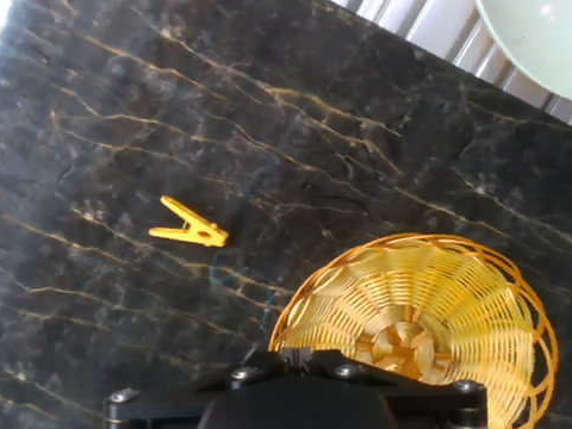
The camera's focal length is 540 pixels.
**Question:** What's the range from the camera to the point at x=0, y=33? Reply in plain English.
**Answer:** In camera coordinates, the point at x=0, y=33 has a depth of 38 cm.

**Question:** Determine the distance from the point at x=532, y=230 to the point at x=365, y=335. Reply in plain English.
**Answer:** From the point at x=532, y=230 to the point at x=365, y=335 it is 15 cm.

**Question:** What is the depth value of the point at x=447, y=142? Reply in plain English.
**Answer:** The estimated depth of the point at x=447, y=142 from the camera is 39 cm.

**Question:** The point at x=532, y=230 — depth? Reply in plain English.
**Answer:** Seen from the camera, the point at x=532, y=230 lies at a depth of 41 cm.

